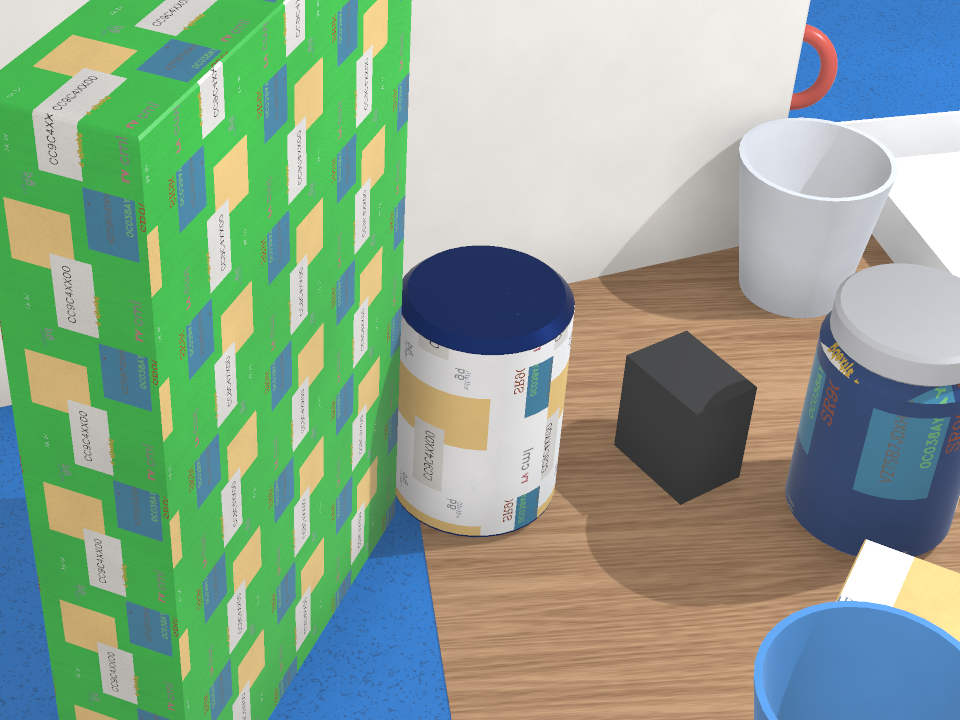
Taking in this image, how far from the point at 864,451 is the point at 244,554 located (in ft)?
0.892

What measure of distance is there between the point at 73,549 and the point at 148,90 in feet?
0.543

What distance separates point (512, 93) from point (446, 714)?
30.4 centimetres

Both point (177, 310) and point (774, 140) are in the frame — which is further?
point (774, 140)

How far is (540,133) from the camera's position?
2.747ft

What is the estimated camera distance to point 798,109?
1.031 metres

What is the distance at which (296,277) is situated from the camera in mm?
570

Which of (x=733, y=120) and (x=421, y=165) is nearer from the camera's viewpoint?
(x=421, y=165)

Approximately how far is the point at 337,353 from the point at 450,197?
22.6 cm

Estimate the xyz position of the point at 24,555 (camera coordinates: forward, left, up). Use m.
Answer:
(0.729, 0.194, -0.083)

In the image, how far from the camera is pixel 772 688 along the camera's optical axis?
0.617m

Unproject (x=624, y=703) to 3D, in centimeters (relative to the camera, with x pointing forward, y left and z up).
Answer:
(68.2, -5.8, -13.7)

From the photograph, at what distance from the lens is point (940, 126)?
1013 millimetres

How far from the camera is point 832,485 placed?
73.3 cm

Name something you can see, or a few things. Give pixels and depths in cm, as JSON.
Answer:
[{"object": "can", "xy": [481, 389], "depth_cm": 69.4}, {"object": "jar", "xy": [882, 414], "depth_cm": 69.9}]

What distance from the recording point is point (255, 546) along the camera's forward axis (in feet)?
1.971

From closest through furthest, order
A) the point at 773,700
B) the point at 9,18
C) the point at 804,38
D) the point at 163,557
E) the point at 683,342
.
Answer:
the point at 163,557, the point at 773,700, the point at 9,18, the point at 683,342, the point at 804,38

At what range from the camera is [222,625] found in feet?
1.937
